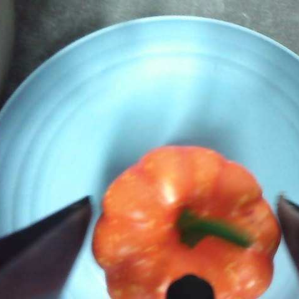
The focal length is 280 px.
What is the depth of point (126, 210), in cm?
10.5
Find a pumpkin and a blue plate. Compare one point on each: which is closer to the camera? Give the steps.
Pumpkin: at (187, 220), depth ≈ 10.2 cm
Blue plate: at (168, 74), depth ≈ 16.6 cm
Comparison: 10.2 < 16.6
Answer: pumpkin
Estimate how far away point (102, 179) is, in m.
0.160
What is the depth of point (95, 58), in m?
0.151
